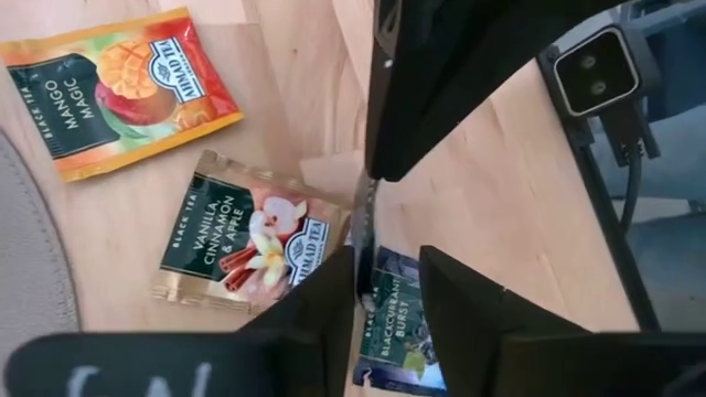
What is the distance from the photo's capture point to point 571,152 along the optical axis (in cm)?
25.3

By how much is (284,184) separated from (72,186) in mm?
86

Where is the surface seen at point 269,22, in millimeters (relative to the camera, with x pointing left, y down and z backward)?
(46, -96, -191)

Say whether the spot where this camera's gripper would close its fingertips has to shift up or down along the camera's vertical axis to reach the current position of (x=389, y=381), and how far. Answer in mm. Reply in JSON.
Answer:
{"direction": "down", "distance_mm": 64}

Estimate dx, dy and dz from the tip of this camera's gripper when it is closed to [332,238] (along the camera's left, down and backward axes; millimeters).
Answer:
(21, -1, -64)

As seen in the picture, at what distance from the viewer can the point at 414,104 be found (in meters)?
0.085

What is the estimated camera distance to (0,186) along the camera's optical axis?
5.32 inches

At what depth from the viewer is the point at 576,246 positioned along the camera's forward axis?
0.235m

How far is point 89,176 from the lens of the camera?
14.6 cm

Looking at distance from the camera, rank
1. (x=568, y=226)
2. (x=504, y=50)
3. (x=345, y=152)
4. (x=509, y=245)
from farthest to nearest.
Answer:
(x=568, y=226) → (x=509, y=245) → (x=345, y=152) → (x=504, y=50)

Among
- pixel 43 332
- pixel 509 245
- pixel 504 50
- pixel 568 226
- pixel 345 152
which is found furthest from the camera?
pixel 568 226

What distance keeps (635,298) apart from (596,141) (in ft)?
0.363

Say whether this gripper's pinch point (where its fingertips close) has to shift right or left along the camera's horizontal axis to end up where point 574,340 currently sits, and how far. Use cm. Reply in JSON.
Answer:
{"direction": "right", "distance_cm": 1.6}

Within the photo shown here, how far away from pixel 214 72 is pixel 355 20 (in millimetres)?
91

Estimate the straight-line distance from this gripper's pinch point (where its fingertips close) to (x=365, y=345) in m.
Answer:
0.074

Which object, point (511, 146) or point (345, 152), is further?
point (511, 146)

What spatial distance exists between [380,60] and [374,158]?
0.025m

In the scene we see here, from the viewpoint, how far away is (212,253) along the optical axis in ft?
0.505

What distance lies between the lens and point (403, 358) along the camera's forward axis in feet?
0.550

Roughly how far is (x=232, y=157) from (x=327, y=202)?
0.164 ft

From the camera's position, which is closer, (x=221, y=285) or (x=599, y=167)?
(x=221, y=285)

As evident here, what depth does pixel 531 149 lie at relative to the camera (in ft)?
0.785

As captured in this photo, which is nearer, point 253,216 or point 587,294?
point 253,216

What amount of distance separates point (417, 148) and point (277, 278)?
0.097 m

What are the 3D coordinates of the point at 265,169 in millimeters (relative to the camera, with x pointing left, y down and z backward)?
(44, -16, -173)

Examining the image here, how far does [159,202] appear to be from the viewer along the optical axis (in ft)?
0.503

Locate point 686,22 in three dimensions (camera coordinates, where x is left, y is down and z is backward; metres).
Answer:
(-0.785, -0.425, -0.842)
